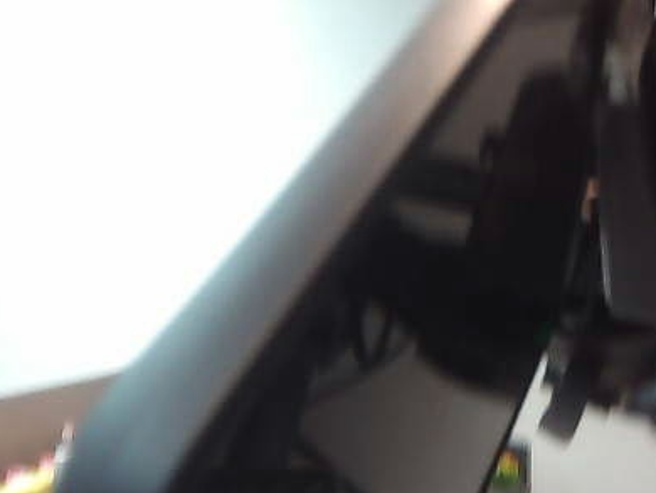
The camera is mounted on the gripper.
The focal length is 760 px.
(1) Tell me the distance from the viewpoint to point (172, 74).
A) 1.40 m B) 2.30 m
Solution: B) 2.30 m
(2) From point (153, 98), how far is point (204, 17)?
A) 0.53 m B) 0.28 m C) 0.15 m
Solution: B) 0.28 m
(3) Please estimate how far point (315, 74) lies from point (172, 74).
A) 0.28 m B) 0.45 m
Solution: B) 0.45 m
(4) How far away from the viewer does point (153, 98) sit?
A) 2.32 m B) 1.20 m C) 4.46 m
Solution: A) 2.32 m
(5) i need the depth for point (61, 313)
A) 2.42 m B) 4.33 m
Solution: A) 2.42 m
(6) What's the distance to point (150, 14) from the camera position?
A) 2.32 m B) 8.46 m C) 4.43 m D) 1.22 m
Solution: A) 2.32 m
